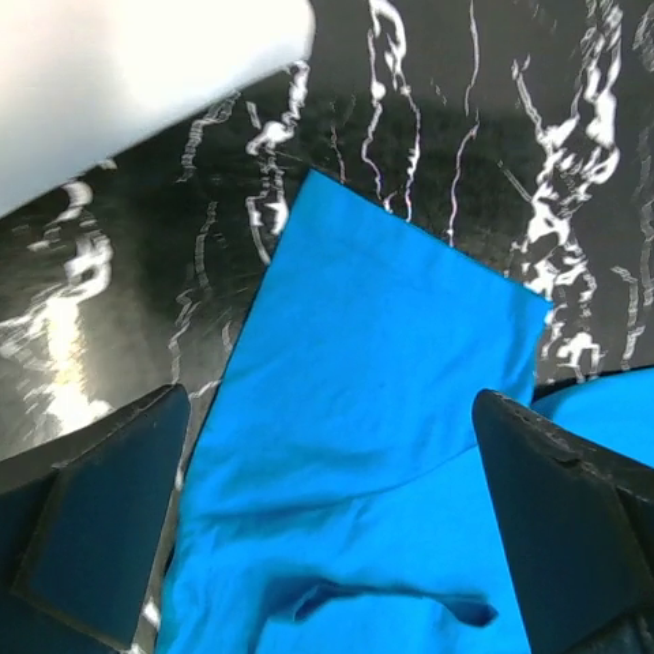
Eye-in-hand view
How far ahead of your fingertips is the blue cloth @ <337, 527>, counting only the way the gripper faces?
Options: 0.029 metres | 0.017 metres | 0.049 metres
0.029 metres
